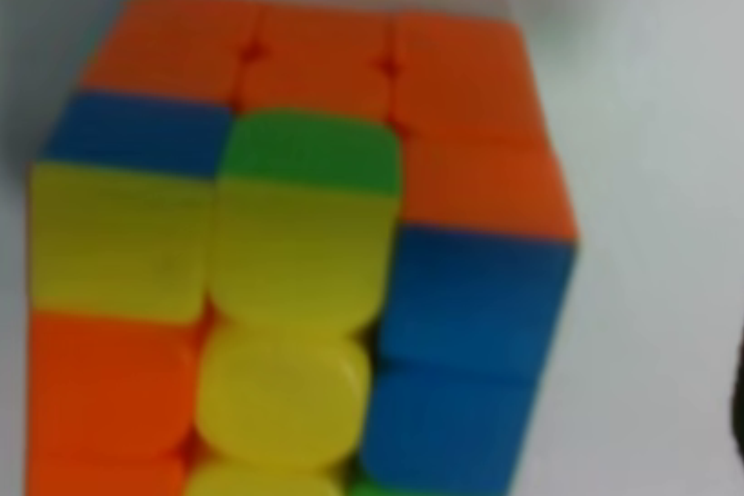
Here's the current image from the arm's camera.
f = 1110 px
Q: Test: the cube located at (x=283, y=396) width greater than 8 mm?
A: Yes
